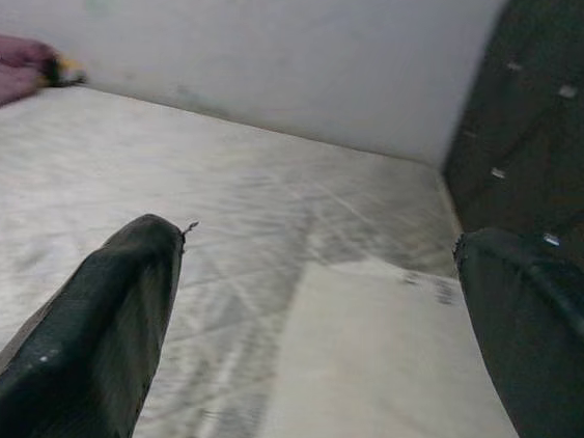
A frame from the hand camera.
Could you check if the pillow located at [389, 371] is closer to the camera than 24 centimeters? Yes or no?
No
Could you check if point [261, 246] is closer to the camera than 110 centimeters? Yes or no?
Yes
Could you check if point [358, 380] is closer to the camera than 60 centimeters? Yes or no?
Yes
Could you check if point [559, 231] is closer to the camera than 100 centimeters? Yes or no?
Yes
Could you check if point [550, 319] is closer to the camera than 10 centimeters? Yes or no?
Yes
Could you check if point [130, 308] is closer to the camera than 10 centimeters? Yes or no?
Yes
